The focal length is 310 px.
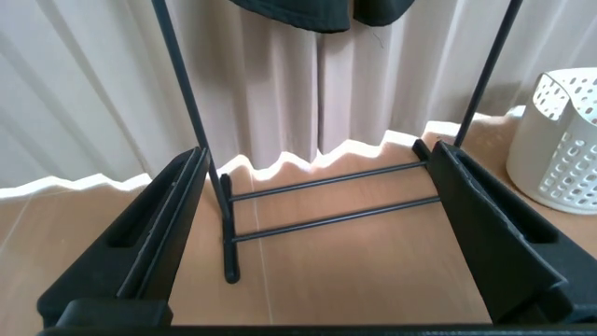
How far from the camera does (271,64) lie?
92.1cm

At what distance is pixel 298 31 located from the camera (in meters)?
0.846

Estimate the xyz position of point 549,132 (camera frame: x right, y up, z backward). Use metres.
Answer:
(0.710, 0.100, -0.850)

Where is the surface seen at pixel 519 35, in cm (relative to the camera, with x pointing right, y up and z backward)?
(76.9, 45.8, -104.7)

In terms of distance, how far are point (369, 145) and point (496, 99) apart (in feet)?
1.815

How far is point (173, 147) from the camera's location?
1078 mm

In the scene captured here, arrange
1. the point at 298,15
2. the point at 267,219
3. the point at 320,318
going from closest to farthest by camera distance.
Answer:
the point at 298,15 < the point at 320,318 < the point at 267,219

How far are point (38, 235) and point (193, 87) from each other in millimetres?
744

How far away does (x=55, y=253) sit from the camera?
3.200 feet

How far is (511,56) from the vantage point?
1105mm

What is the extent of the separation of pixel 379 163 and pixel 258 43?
0.620 meters

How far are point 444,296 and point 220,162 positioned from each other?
32.95 inches

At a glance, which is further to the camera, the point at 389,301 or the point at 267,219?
the point at 267,219

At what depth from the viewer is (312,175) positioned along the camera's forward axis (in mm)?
1145

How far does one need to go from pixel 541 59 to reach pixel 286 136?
99.0cm

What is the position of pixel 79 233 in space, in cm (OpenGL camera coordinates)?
(-72.8, -22.2, -102.4)

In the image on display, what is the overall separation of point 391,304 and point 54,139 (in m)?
1.173

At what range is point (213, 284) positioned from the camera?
0.873 metres

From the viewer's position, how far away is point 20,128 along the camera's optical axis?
3.179 feet

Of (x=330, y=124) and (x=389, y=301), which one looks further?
(x=330, y=124)

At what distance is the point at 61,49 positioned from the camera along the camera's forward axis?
0.816 meters

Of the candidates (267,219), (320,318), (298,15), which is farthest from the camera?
(267,219)

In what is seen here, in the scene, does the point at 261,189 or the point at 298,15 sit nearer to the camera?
the point at 298,15
